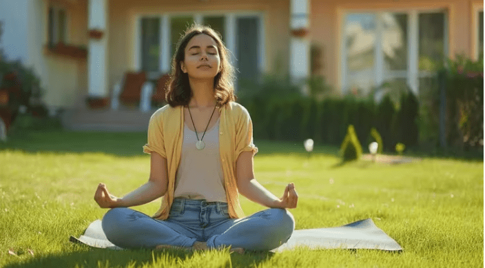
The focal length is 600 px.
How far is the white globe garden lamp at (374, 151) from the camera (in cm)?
712.9
